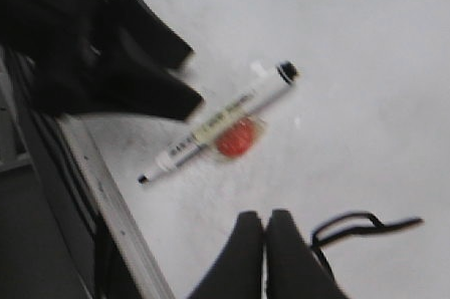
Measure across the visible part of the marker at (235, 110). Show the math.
True span ≈ 14.4 cm
Edges: (138, 180), (295, 68)
Apparent span = √((295 − 138)² + (180 − 68)²) = 193 px
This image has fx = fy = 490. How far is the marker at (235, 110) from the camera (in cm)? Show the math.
Distance from the camera = focal length × true span ÷ apparent span = 490 × 14.4 ÷ 193 = 36.6 cm
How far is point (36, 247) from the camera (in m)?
1.091
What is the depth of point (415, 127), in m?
0.290
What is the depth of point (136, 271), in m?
0.347
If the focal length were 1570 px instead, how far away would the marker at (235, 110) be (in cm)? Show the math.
Distance from the camera = focal length × true span ÷ apparent span = 1570 × 14.4 ÷ 193 = 117.1 cm
